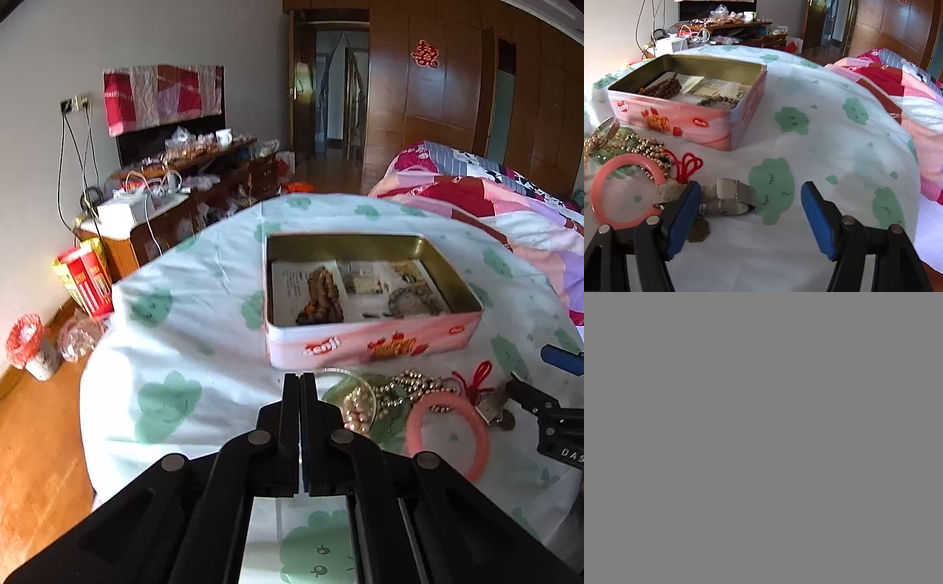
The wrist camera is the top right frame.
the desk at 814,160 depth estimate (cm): 18.4
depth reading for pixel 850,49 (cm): 243.7
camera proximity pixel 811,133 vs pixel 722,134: pixel 722,134
